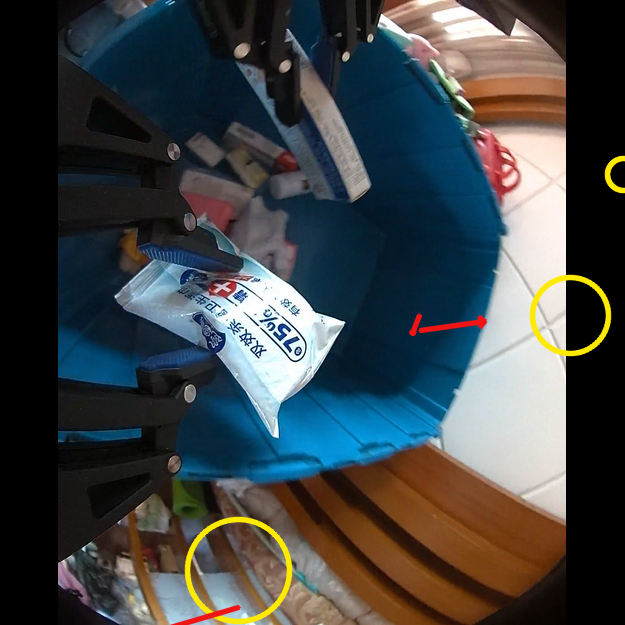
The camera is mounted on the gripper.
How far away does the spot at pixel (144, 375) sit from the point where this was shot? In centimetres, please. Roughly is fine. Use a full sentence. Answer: The scene depth at the spot at pixel (144, 375) is 6 cm.
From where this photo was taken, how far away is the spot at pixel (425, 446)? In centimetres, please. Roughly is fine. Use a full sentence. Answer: In camera coordinates, the spot at pixel (425, 446) has a depth of 46 cm.
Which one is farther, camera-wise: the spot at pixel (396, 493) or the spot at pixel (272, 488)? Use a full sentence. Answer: In terms of distance to the camera, between the spot at pixel (396, 493) and the spot at pixel (272, 488) the larger belongs to the spot at pixel (272, 488).
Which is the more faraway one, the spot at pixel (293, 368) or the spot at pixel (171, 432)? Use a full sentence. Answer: Between the spot at pixel (293, 368) and the spot at pixel (171, 432), the one lying at greater depth is the spot at pixel (293, 368).
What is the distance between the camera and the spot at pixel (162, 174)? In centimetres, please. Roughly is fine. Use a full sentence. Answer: The distance between the lens and the spot at pixel (162, 174) is 6 cm.
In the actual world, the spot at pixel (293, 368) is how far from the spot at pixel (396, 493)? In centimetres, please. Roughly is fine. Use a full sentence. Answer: Between the spot at pixel (293, 368) and the spot at pixel (396, 493), the distance is 62 cm.
